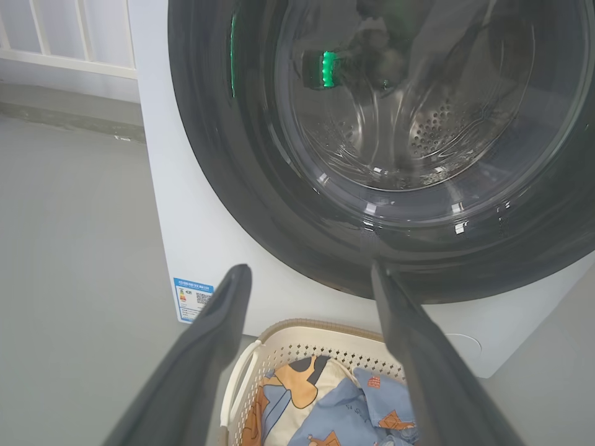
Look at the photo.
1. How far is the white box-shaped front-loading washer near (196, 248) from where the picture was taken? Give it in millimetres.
It's about 444 mm away.
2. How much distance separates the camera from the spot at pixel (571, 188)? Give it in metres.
0.271 m or so.
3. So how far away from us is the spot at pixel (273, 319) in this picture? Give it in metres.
Somewhere near 0.512 m.
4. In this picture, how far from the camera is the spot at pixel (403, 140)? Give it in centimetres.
Its depth is about 34.8 cm.
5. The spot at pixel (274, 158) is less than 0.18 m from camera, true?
No.
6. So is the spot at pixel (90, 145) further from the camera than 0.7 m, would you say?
Yes.
